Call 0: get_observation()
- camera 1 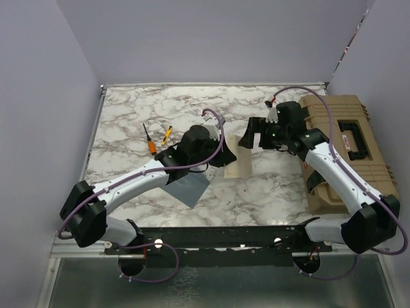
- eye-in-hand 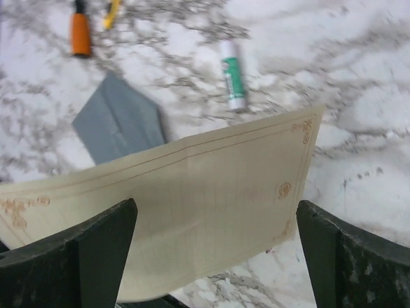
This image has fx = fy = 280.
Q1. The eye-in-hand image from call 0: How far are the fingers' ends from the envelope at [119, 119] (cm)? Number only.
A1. 33.8

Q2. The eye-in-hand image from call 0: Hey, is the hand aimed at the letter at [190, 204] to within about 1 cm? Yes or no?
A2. no

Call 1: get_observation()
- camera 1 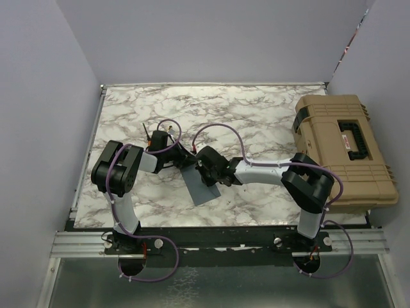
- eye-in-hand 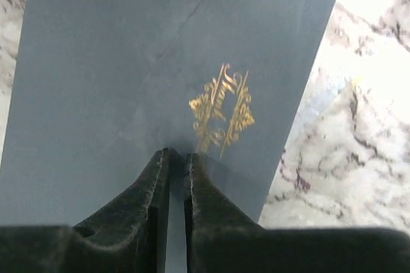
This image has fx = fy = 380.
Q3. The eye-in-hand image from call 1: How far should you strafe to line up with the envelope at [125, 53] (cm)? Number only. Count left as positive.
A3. +2.1

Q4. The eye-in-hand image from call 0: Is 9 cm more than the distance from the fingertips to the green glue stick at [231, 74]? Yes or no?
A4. no

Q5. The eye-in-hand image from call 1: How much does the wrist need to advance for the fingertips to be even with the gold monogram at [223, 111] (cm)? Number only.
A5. 1.3

